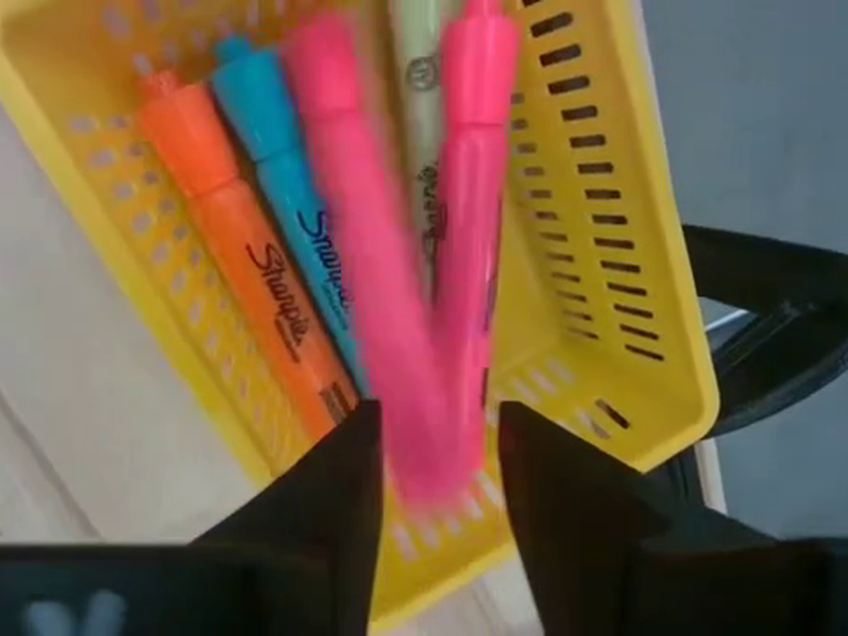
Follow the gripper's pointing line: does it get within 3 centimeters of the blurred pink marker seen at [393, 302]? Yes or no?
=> Yes.
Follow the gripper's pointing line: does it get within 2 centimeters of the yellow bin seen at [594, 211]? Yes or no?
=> No.
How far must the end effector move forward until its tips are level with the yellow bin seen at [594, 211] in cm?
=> 5.3
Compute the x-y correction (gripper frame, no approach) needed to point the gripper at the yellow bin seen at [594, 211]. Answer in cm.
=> right by 4.3 / up by 3.0
